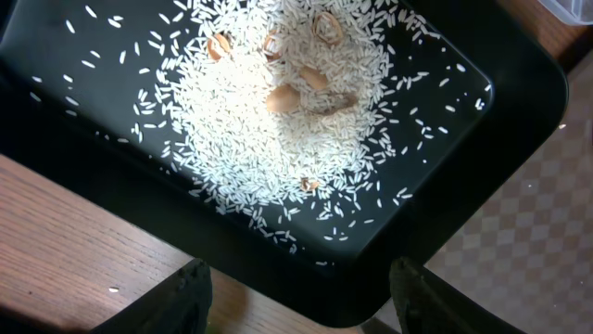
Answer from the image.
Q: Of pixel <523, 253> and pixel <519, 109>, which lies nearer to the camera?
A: pixel <519, 109>
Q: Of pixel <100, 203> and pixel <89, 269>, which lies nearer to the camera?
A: pixel <100, 203>
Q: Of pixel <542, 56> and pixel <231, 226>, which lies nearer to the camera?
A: pixel <542, 56>
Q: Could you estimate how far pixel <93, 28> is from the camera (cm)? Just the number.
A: 15.9
